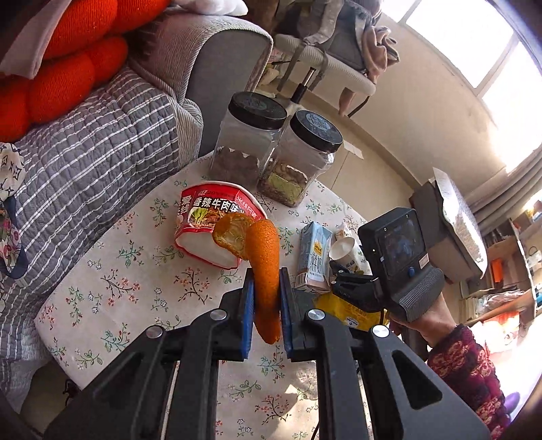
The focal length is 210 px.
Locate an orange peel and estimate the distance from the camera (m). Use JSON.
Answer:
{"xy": [266, 270], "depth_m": 0.106}

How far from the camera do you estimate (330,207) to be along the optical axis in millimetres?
457

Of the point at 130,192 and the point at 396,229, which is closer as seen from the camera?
the point at 396,229

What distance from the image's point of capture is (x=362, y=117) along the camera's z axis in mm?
1402

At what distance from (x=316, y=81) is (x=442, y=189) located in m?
1.00

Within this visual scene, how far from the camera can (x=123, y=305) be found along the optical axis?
0.690ft

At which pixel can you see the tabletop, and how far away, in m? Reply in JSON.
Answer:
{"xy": [112, 270], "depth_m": 0.224}

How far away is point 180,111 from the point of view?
10.71 inches

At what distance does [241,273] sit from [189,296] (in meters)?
0.09

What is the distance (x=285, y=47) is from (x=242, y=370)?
2.981ft

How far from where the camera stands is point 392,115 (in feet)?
4.11

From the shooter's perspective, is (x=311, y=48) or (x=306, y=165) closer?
(x=306, y=165)

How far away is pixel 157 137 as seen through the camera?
0.26 meters

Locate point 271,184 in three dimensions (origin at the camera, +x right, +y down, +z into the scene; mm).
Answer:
(8, -74, 385)

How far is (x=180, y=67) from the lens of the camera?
226 millimetres

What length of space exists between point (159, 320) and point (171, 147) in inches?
10.20

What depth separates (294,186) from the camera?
383mm

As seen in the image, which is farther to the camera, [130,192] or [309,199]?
[309,199]
